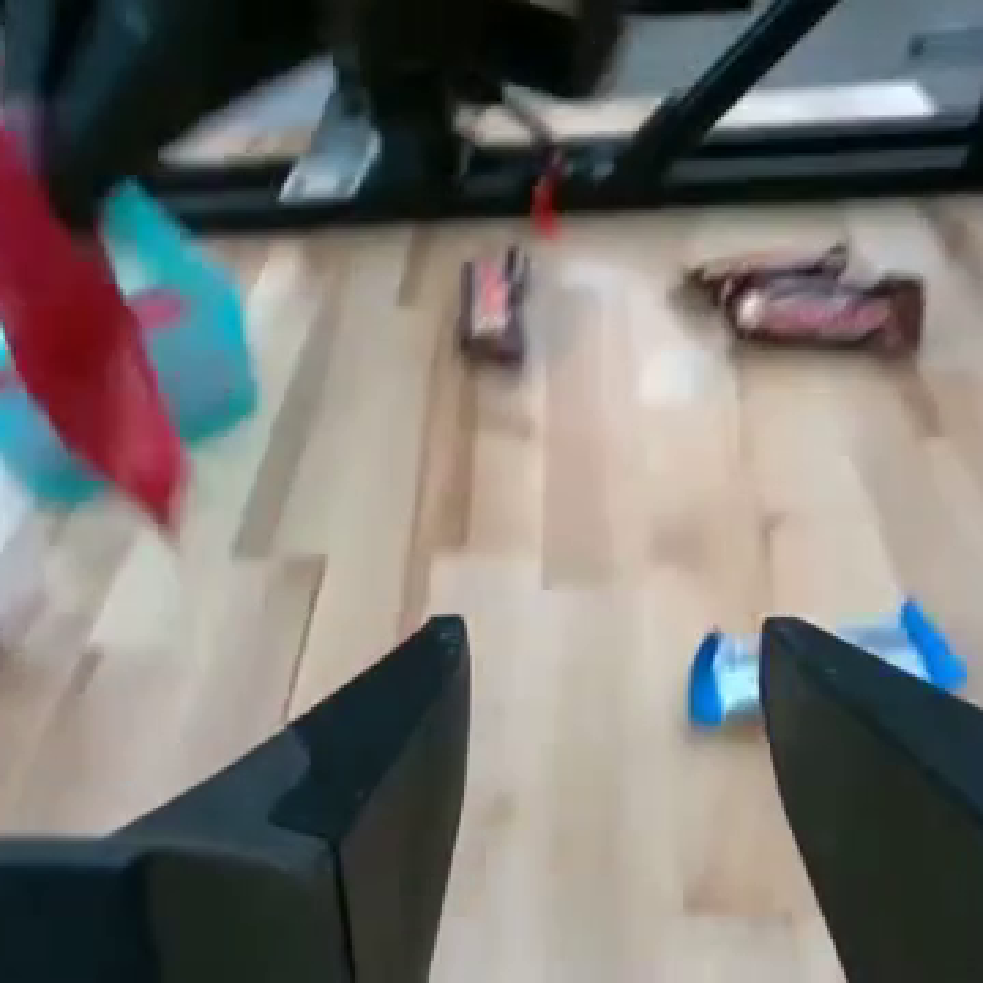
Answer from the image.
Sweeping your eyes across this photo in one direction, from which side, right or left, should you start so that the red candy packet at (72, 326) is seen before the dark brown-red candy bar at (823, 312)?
Left
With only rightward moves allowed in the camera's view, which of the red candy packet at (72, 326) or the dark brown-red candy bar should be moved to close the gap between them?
The red candy packet
